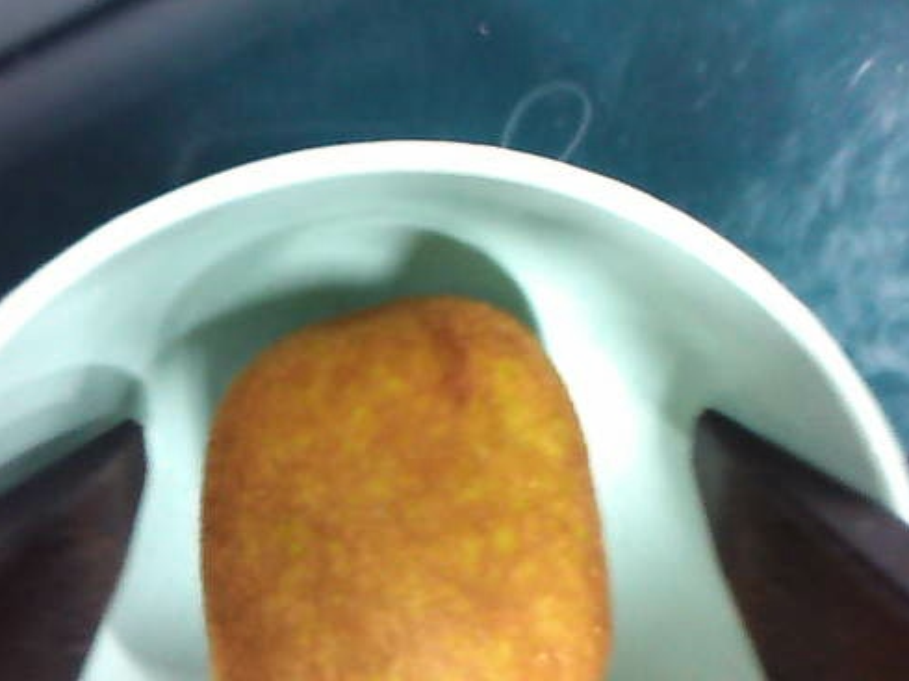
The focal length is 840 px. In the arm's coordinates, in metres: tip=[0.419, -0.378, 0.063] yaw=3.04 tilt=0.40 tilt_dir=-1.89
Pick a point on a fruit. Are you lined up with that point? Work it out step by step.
Fruit: at (409, 496)
Spot straight below the gripper: (431, 439)
Error right in the image ≈ -0.005 m
Error up in the image ≈ -0.002 m
Image right, in the arm's axes = (cos(yaw), sin(yaw)) = (cos(3.04), sin(3.04)) = (-0.995, 0.101)
Image up, in the arm's axes = (-sin(yaw), cos(yaw)) = (-0.101, -0.995)
Move = error right × image right + error up × image up = -0.005 × (-0.995, 0.101) + (-0.002) × (-0.101, -0.995) = (0.005, 0.001) m
Goal = tip + move = (0.419, -0.378) + (0.005, 0.001) = (0.424, -0.377) m
Distance to move = √(0.005² + 0.001²) = 0.005 m
Lined up (within 0.02 m)? 0.005 < 0.02, so yes
